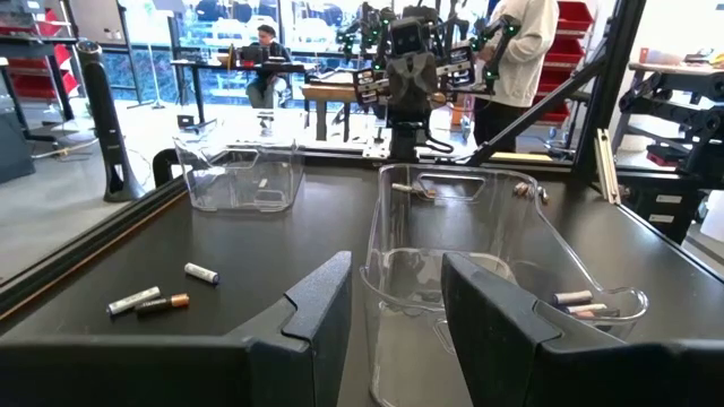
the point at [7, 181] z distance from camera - 226.2 centimetres
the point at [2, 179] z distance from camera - 223.9 centimetres
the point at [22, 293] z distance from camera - 35.3 centimetres
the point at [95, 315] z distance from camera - 32.1 centimetres
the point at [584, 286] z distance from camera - 37.8 centimetres
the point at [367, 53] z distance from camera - 57.3 centimetres
